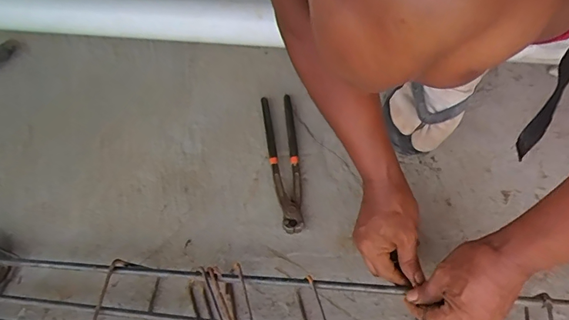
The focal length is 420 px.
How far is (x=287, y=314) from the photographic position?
52.6 centimetres

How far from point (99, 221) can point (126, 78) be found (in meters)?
0.29

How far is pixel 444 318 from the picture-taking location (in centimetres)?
39.1

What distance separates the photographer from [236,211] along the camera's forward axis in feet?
1.95

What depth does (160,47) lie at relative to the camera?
76.2 centimetres

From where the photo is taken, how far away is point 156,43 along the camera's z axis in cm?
77.2

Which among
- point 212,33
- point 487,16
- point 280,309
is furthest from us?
point 212,33

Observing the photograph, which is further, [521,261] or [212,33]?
[212,33]

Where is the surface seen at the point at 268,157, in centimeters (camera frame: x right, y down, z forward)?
(-2.3, -0.3, 62.9)

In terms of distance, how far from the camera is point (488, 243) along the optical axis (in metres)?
0.38

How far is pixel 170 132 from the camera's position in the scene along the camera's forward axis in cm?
66.2

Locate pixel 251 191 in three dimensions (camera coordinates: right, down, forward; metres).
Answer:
(-0.048, 0.046, 0.608)

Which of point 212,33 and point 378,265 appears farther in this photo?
point 212,33

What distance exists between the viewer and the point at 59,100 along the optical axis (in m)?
0.83

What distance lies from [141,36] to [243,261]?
0.47m

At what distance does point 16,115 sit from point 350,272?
29.46 inches

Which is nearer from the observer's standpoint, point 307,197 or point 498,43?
point 498,43

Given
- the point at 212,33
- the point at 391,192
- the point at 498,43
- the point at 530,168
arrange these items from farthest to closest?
the point at 212,33, the point at 530,168, the point at 391,192, the point at 498,43

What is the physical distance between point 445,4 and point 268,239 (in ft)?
1.40

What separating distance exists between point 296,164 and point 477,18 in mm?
406

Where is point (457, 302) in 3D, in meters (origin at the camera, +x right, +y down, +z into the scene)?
(0.158, 0.130, 0.381)

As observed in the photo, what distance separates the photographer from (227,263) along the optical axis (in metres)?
0.56

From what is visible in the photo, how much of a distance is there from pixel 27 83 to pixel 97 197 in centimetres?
36.9
